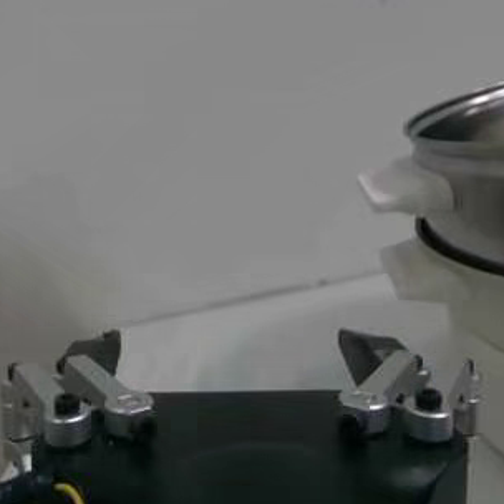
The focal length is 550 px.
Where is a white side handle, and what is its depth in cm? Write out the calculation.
Location: (405, 189)
Endpoints: (370, 202), (444, 178)
Apparent size = √((444 − 370)² + (202 − 178)²) = 78 px
True size ≈ 4.4 cm
Distance = focal length × true size / apparent size = 550 × 4.4 / 78 = 31.0 cm
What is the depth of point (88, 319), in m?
0.762
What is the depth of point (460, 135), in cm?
42.6
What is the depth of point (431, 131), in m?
0.404
